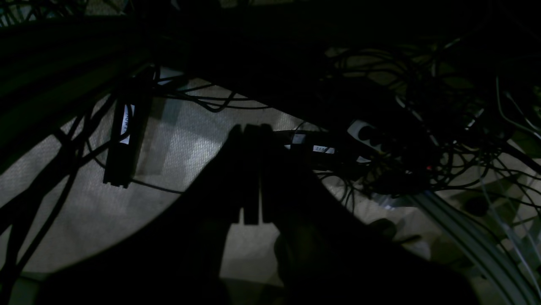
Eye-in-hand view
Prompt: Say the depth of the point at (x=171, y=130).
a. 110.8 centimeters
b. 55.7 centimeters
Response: b. 55.7 centimeters

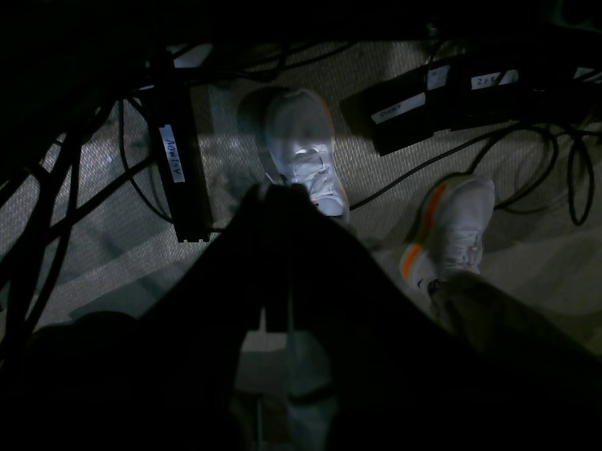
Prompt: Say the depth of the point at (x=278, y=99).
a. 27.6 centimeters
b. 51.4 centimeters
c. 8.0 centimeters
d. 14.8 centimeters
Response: b. 51.4 centimeters

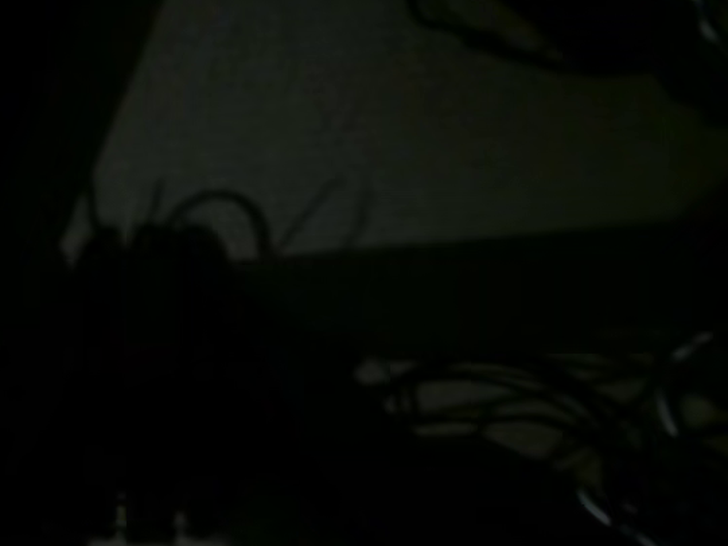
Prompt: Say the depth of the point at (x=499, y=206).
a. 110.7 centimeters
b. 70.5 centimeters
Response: b. 70.5 centimeters

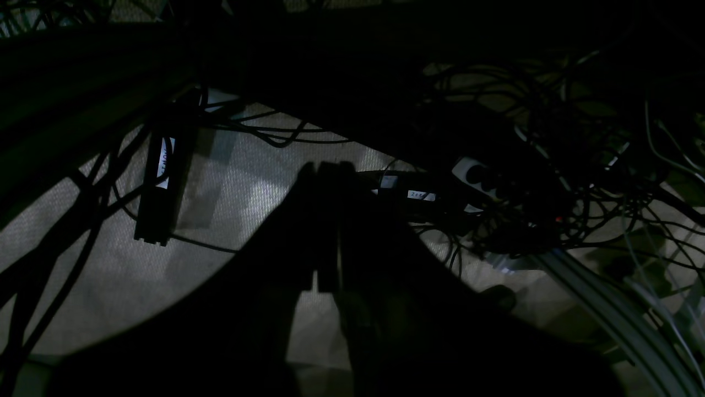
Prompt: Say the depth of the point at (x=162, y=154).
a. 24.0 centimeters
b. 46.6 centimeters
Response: b. 46.6 centimeters

